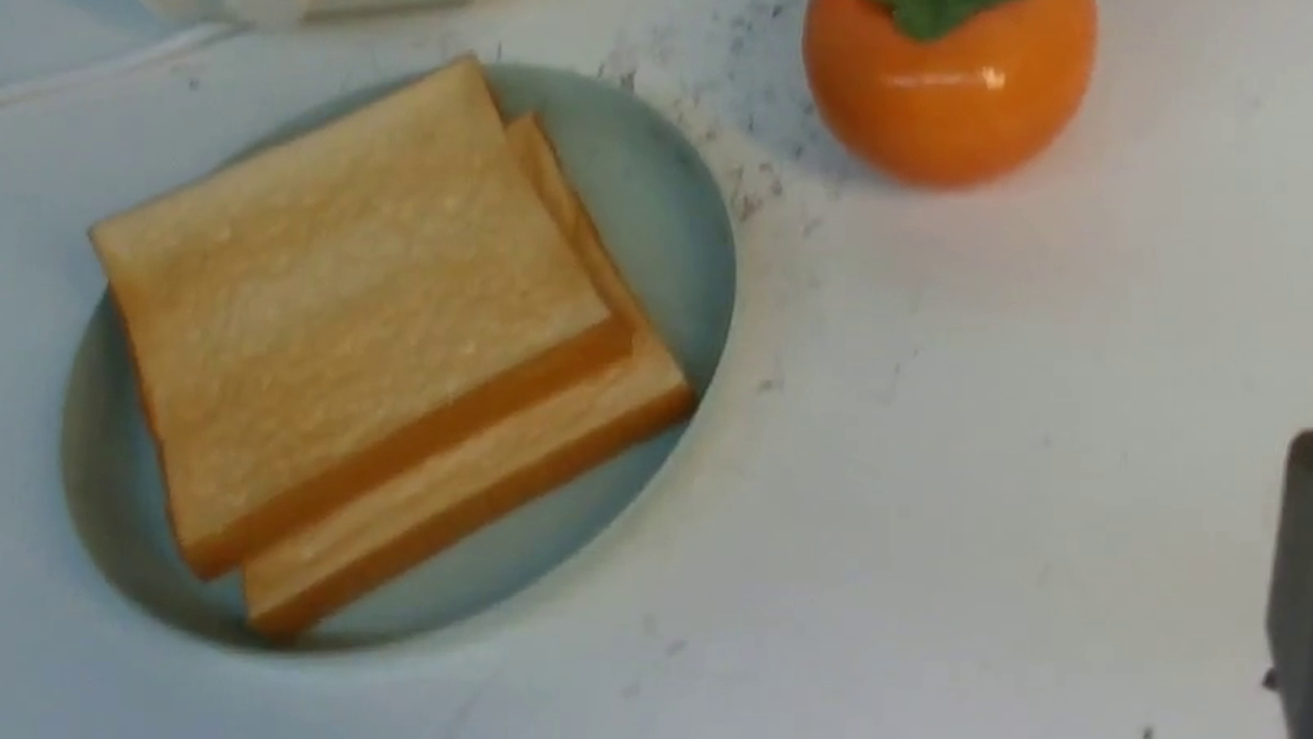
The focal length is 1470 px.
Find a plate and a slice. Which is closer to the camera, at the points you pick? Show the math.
Plate: pixel (633, 164), depth ≈ 44.0 cm
Slice: pixel (359, 298), depth ≈ 38.8 cm
Compare the depths: 38.8 < 44.0
Closer: slice
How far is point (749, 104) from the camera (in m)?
0.459
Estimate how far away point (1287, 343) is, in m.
0.374
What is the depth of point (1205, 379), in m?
0.371
